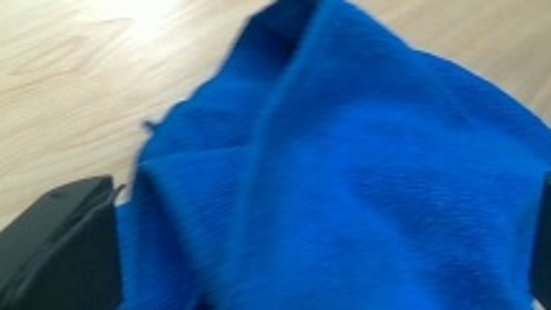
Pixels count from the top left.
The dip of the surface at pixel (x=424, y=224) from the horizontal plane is 22 degrees.
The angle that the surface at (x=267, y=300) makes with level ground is 23 degrees.
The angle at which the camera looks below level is 50 degrees.
